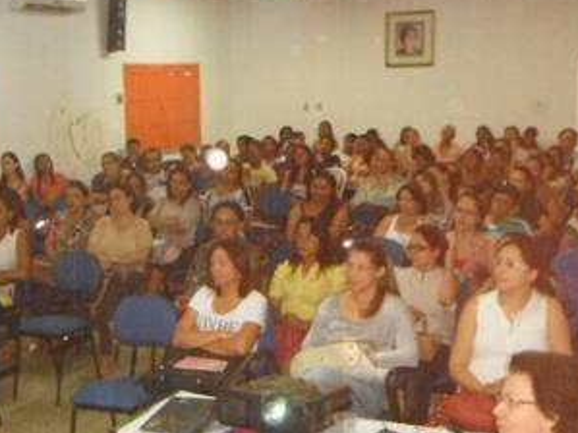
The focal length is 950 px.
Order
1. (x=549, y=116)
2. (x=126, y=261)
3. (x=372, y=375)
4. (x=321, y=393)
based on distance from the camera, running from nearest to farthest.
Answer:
1. (x=321, y=393)
2. (x=372, y=375)
3. (x=126, y=261)
4. (x=549, y=116)

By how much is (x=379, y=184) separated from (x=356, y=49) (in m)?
4.54

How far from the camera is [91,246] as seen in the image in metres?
7.27

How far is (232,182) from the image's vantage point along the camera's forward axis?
8863 mm

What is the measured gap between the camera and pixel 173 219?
7964 millimetres

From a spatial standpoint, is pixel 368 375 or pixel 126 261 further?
pixel 126 261

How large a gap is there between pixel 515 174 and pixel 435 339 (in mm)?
3493

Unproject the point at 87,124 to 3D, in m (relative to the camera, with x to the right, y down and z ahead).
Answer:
(-2.36, -1.08, 11.17)

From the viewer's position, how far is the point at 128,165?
9975 millimetres

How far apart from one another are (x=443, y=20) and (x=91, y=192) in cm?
600

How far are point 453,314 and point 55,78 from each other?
266 inches

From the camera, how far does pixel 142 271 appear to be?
709 centimetres

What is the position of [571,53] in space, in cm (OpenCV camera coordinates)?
(357, -207, 1233)

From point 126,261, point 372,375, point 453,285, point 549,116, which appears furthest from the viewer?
point 549,116

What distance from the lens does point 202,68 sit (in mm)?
13696

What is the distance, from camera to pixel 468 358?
4.24 metres

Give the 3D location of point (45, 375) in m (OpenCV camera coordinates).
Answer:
(-1.69, 1.11, 6.54)

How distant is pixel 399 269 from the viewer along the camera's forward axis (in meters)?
5.58

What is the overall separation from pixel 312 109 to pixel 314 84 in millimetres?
362

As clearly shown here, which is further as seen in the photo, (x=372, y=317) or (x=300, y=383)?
(x=372, y=317)

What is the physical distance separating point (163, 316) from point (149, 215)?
3064mm

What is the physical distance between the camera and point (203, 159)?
11.7 meters

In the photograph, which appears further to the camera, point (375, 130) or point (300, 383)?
point (375, 130)
